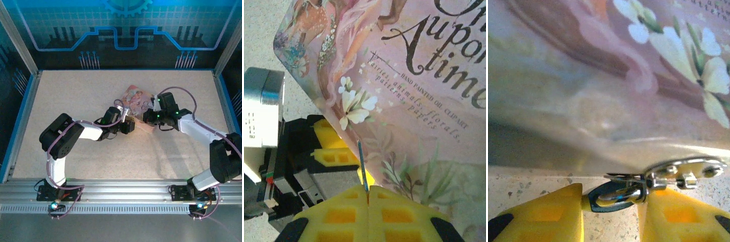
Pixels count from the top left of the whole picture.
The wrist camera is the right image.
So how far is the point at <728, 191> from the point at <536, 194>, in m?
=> 0.155 m
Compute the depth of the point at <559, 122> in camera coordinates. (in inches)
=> 1.9 in
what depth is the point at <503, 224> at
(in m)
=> 0.058 m
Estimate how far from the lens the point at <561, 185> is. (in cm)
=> 10.5 cm
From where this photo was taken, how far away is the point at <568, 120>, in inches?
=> 2.0 in
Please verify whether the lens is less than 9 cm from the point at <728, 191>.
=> no
